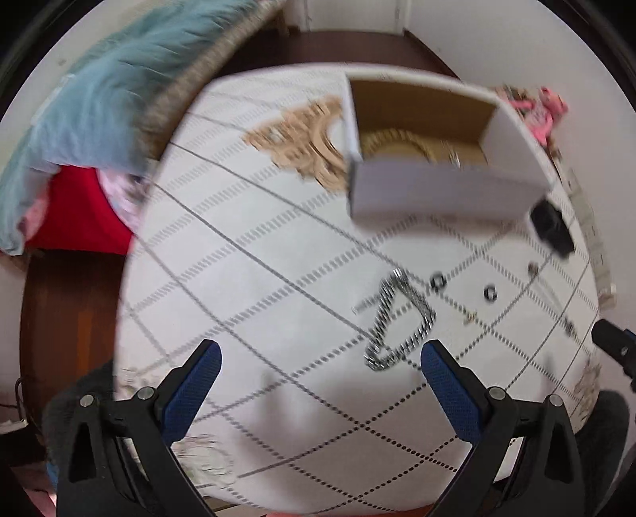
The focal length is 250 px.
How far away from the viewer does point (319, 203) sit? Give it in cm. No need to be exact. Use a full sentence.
Along the camera's viewing axis, point (319, 203) is 21 centimetres out.

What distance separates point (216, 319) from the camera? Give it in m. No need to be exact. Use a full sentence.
Point (216, 319) sits 0.18 metres from the camera.

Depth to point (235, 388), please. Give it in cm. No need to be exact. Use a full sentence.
Point (235, 388) has a depth from the camera of 16 centimetres.

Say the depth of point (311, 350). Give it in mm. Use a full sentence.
The range from the camera to point (311, 350) is 168 millimetres.

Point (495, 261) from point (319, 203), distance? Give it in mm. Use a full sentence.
The straight-line distance between point (495, 261) and point (319, 203) is 171 millimetres.

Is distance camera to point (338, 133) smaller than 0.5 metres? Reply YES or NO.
YES

